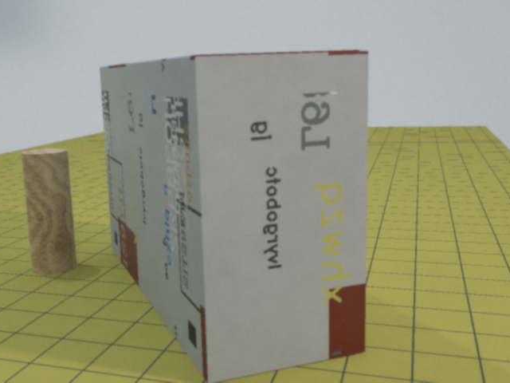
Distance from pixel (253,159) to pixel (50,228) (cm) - 21.7 centimeters
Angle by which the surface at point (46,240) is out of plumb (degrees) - 0°
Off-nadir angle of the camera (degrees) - 79°
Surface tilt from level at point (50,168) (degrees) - 90°
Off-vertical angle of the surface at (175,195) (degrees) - 0°
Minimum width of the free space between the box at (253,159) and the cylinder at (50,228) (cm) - 3.1 centimeters
